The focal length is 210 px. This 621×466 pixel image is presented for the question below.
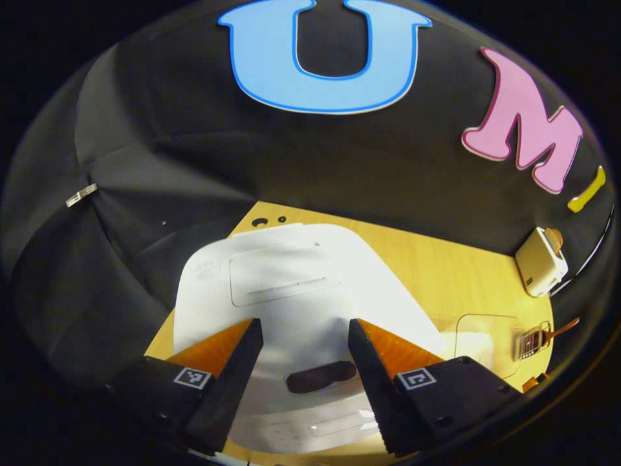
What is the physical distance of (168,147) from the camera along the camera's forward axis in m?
0.395

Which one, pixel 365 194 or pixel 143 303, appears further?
pixel 143 303

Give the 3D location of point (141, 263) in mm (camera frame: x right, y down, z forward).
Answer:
(-550, 106, 507)

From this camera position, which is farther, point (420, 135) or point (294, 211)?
point (294, 211)

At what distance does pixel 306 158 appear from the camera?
0.399 m

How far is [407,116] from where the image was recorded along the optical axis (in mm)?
262

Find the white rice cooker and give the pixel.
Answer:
(293, 285)

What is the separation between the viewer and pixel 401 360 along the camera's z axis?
8.6cm

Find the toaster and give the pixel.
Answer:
[541,262]

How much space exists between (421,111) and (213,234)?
0.691 metres

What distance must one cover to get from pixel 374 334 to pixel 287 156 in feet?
1.286

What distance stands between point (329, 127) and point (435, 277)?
45.6cm

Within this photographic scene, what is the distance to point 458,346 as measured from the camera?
27.5cm

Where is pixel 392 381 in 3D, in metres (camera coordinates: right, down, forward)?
(0.039, 0.077, 0.067)

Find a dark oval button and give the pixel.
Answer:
(321, 376)

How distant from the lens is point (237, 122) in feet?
1.096

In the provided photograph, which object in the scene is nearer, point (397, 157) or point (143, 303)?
point (397, 157)

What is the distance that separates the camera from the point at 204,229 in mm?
627

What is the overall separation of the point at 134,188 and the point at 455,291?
35.98 inches

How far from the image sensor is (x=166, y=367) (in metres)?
0.060
